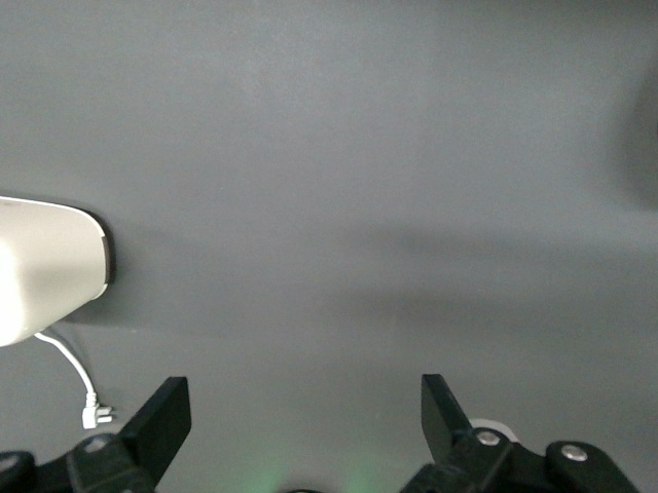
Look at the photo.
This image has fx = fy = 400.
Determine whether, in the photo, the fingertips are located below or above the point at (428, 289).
Below

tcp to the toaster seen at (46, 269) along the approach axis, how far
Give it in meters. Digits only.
0.269

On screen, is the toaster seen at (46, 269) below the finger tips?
No

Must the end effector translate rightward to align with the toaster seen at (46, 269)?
No

